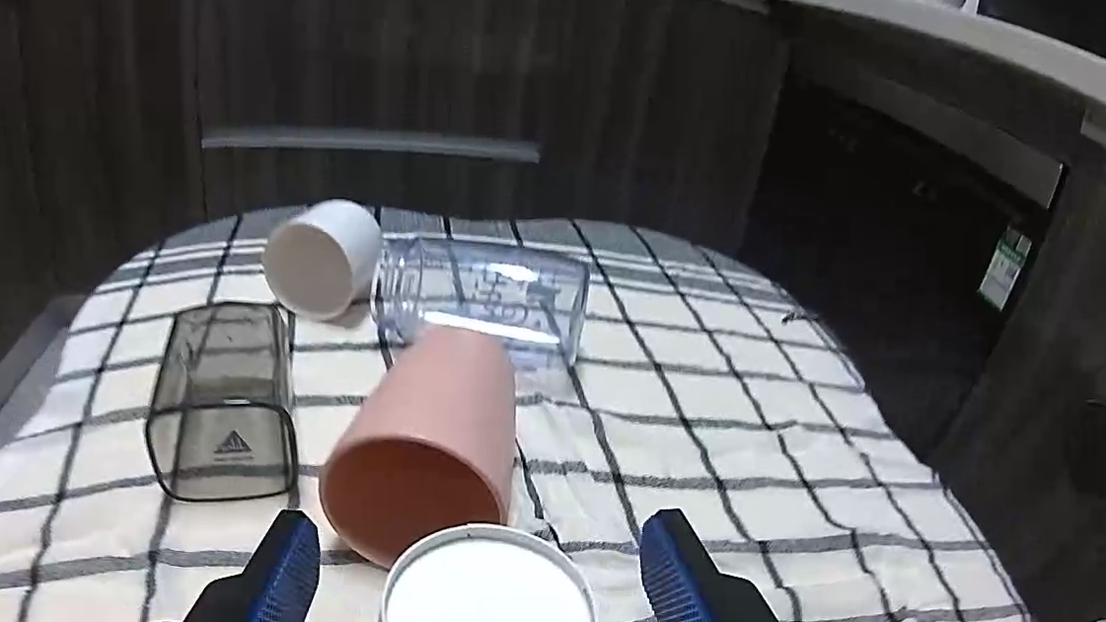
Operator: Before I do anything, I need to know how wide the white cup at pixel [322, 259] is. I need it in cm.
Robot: 8.2 cm
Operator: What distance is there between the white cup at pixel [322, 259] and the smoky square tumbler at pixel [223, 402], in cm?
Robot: 11.6 cm
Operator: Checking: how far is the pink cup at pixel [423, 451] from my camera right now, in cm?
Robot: 21.7 cm
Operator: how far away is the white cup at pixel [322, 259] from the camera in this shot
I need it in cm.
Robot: 36.8 cm
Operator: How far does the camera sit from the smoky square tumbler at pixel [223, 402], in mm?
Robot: 299 mm
